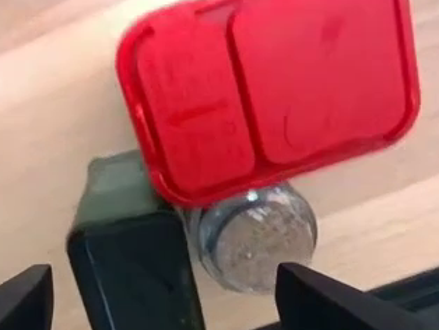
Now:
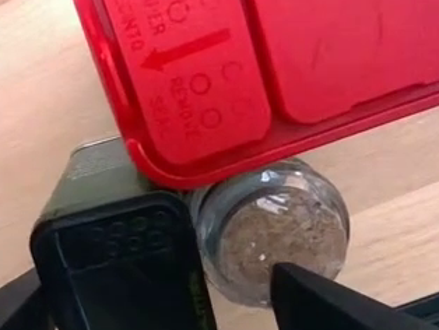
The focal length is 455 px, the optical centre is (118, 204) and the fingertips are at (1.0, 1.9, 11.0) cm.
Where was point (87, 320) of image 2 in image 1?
[107, 304]
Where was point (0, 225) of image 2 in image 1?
[27, 220]
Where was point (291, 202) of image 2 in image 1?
[272, 213]
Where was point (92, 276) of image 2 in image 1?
[112, 271]
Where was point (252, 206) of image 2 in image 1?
[242, 215]
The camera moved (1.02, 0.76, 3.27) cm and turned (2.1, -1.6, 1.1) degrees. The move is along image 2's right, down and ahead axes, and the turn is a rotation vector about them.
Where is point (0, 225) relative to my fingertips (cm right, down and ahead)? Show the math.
Same point in image 1: (27, 220)
Lens distortion: small
With the camera's turn undone = (27, 220) rotated by (-2.1, 1.6, -1.1) degrees = (40, 238)
Parallax in x = 40 - 0 = 40 px
Pixels from centre = 40 - 118 = -78 px
Depth = (focal length · move right - pixels from centre · move ahead) / parallax = (455 · 1.02 - (-78) · 3.27) / 40 = (464.1 - (-255.06)) / 40 = 719.16 / 40 = 18.0 cm
Right of the camera = (x - centre x) · depth / focal length = (0 - 118) · 18.0 / 455 = -4.7 cm
Down from the camera = (y - centre y) · depth / focal length = (225 - 204) · 18.0 / 455 = 0.8 cm
Offset = (right, down, depth) - fingertips = (-4.7, 0.8, 18.0) - (1.0, 1.9, 11.0) = (-5.7, -1.1, 7.0) cm
Would the fingertips close on that exact spot? no
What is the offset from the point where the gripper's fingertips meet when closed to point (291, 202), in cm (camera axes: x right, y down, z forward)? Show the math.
Same point in image 1: (272, 213)
Lens distortion: small
With the camera's turn undone = (272, 213) rotated by (-2.1, 1.6, -1.1) degrees = (287, 227)
Parallax in y = 227 - 202 = 25 px
Pixels from centre = 227 - 204 = 23 px
Depth = (focal length · move down - pixels from centre · move ahead) / parallax = (455 · 0.76 - 23 · 3.27) / 25 = (345.8 - 75.21) / 25 = 270.59 / 25 = 10.8 cm
Right of the camera = (x - centre x) · depth / focal length = (291 - 118) · 10.8 / 455 = 4.1 cm
Down from the camera = (y - centre y) · depth / focal length = (202 - 204) · 10.8 / 455 = 0.0 cm
Offset = (right, down, depth) - fingertips = (4.1, 0.0, 10.8) - (1.0, 1.9, 11.0) = (3.1, -1.9, -0.2) cm
Would the fingertips close on that exact spot? no
